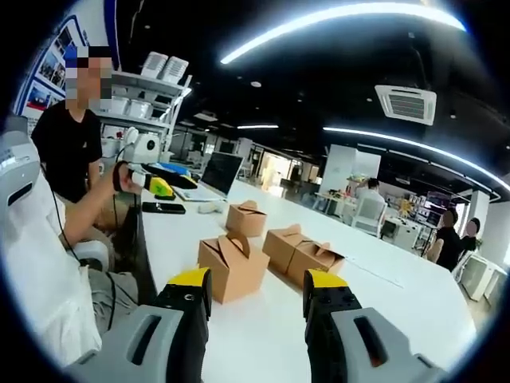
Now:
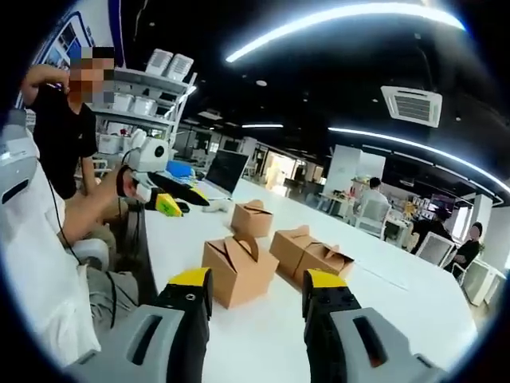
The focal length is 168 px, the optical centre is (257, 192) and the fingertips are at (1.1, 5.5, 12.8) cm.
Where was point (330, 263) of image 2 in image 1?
[320, 260]
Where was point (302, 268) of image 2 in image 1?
[297, 266]
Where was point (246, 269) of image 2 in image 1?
[238, 265]
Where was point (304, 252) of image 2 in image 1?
[295, 250]
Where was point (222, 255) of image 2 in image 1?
[216, 253]
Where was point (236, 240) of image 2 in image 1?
[229, 238]
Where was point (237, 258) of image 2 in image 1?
[230, 255]
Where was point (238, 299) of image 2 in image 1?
[231, 295]
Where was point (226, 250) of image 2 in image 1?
[220, 248]
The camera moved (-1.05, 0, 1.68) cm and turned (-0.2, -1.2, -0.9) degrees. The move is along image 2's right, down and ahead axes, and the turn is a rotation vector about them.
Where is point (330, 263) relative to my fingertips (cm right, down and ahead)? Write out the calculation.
In image 1: (320, 260)
Lens distortion: too large to triangulate
Depth ~ 29.6 cm
Right of the camera ~ 14.7 cm
Down from the camera ~ 14.5 cm
From the fingertips = (right, down, depth) - fingertips = (14.7, 14.5, 29.6) - (1.1, 5.5, 12.8) = (13.6, 9.0, 16.8) cm
Would closing now pinch that exact spot? no
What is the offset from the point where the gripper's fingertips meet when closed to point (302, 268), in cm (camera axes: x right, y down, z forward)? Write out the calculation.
In image 1: (297, 266)
Lens distortion: small
With the camera's turn undone = (297, 266) rotated by (0.2, 1.2, 0.9) degrees = (300, 266)
Shift in x = 300 - 302 = -2 px, too small to triangulate
Depth ~ 33.5 cm
Right of the camera ~ 9.9 cm
Down from the camera ~ 16.8 cm
From the fingertips = (right, down, depth) - fingertips = (9.9, 16.8, 33.5) - (1.1, 5.5, 12.8) = (8.8, 11.3, 20.7) cm
Would closing now pinch that exact spot? no
